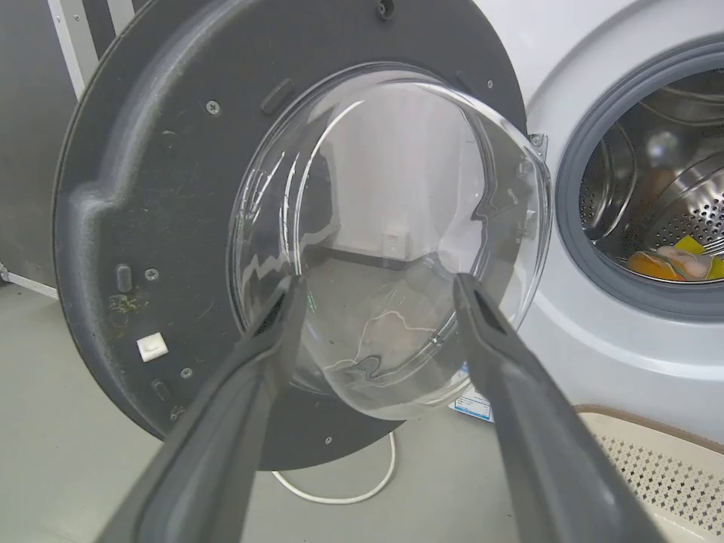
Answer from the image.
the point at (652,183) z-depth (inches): 28
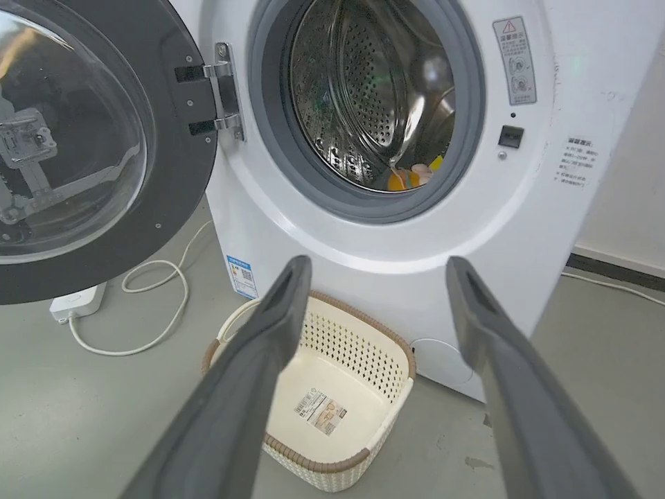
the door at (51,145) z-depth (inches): 16
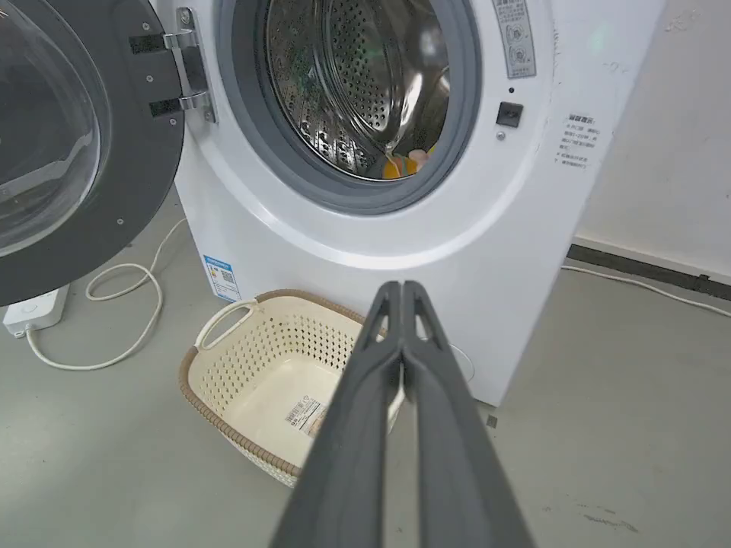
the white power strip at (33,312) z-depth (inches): 31
